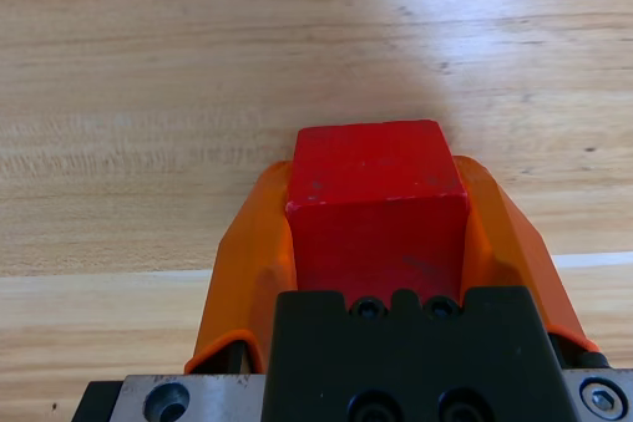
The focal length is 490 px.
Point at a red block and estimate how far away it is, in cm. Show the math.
Pixel: (376, 196)
Edge pixels: (288, 220), (467, 207)
Size in pixels = sqrt((467 - 288)**2 + (220 - 207)**2) = 179 px
True size ~ 4.1 cm
Depth = focal length * true size / size in pixels = 490 * 4.1 / 179 = 11.2 cm
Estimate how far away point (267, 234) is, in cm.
10.6
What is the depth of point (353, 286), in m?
0.121
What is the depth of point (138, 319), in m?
0.180
